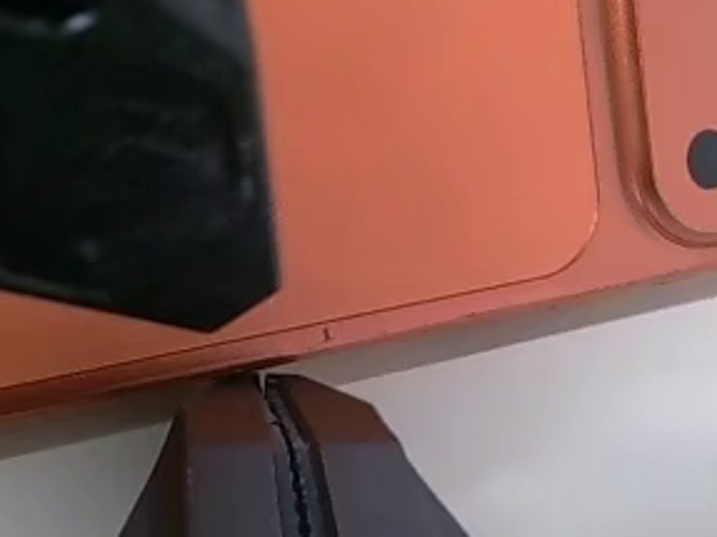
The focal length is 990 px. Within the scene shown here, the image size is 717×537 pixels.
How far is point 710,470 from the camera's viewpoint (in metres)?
0.134

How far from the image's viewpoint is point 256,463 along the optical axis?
0.239 feet

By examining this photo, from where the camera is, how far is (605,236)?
0.116m

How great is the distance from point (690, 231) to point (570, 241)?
0.018m

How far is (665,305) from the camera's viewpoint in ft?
0.448

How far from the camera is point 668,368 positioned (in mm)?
135

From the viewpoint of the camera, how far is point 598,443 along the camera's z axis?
0.128m

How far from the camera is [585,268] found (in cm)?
11.4

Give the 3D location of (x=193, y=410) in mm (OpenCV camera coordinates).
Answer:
(-13, 11, 77)

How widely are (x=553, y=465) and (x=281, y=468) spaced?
5.8cm

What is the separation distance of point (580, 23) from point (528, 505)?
0.056 metres

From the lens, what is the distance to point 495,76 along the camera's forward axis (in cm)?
10.9

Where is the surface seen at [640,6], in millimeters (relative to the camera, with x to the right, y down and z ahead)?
(31, -29, 119)

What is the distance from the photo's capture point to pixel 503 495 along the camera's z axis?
0.121 m

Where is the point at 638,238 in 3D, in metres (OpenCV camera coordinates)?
(0.031, -0.003, 0.119)

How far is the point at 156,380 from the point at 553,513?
0.189 feet

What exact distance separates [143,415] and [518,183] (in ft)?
0.152
